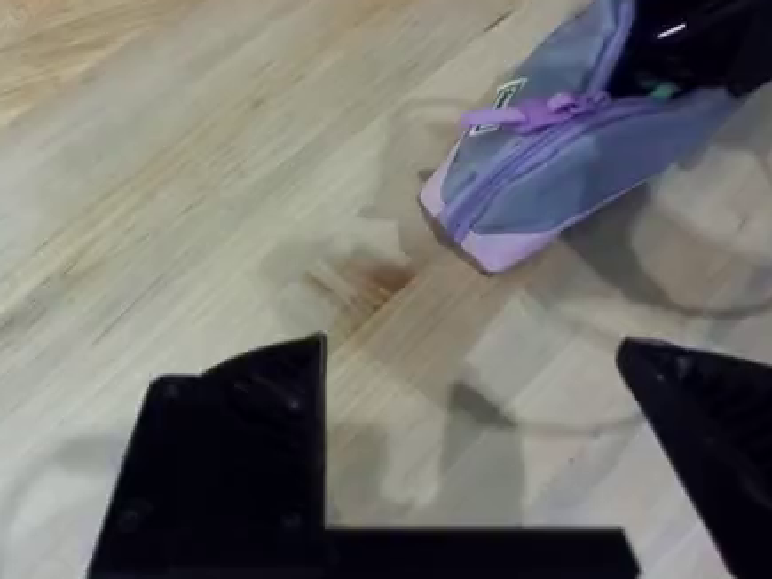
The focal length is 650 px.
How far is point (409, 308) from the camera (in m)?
0.382
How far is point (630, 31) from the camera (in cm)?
34.7
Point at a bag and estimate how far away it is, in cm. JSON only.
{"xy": [552, 153], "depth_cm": 31.9}
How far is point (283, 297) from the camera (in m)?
0.374
